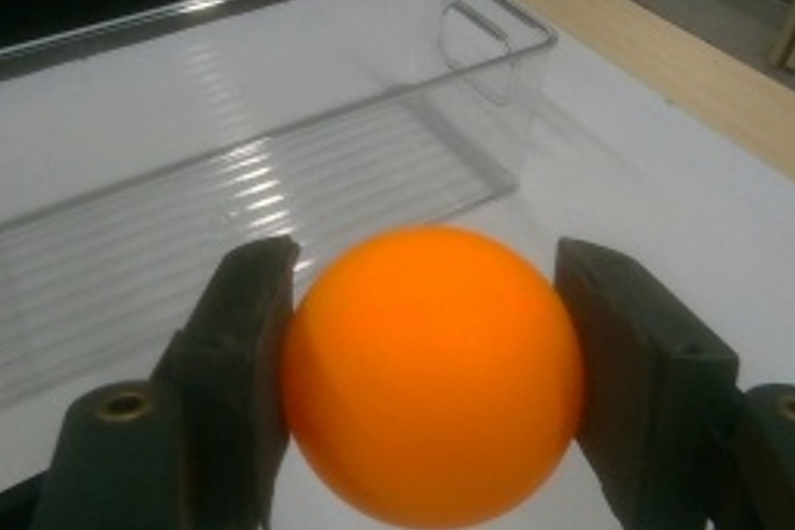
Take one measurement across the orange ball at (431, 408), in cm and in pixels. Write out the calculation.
Physical size ≈ 3.5 cm
Opposite edges: (431, 229), (431, 528)
Apparent size = 528 - 229 = 299 px
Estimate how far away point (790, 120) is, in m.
0.371
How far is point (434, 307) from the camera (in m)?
0.073
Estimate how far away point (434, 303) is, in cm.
7.3
